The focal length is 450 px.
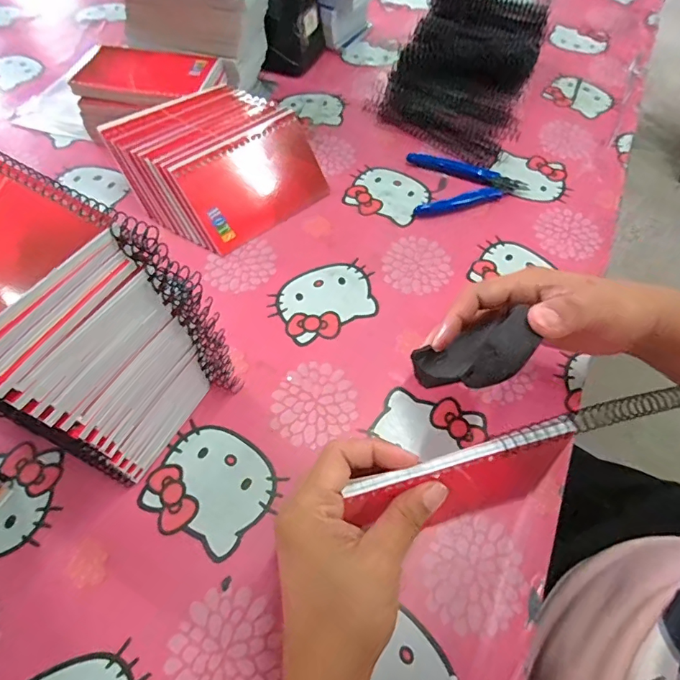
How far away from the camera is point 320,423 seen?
0.326m

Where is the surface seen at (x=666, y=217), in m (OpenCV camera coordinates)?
(1.211, -0.454, 1.666)

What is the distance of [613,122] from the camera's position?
1.732 ft

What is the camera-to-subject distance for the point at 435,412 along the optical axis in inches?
13.11

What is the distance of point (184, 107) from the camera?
0.422m

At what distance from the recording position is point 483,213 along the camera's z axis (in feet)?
1.429

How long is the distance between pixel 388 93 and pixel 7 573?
1.852ft

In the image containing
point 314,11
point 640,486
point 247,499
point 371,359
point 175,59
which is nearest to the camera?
point 247,499

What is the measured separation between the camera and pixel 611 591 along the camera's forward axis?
1.028 ft

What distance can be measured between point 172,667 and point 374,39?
72.5 centimetres

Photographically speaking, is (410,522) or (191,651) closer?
(410,522)

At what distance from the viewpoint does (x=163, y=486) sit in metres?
0.301

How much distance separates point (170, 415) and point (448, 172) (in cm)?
36.0

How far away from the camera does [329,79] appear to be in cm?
56.5

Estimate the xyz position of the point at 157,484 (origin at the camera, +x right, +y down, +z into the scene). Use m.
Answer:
(-0.123, 0.097, 0.302)

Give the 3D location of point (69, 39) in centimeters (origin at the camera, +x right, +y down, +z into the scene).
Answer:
(-38.3, -42.5, 63.7)

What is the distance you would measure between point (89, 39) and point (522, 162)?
2.033 ft

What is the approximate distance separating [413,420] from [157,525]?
0.186m

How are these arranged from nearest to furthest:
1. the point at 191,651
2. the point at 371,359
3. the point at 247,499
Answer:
the point at 191,651
the point at 247,499
the point at 371,359

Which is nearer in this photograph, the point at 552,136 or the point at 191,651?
the point at 191,651

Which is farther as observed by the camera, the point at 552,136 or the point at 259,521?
the point at 552,136

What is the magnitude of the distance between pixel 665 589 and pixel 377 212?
1.206 feet

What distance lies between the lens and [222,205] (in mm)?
403
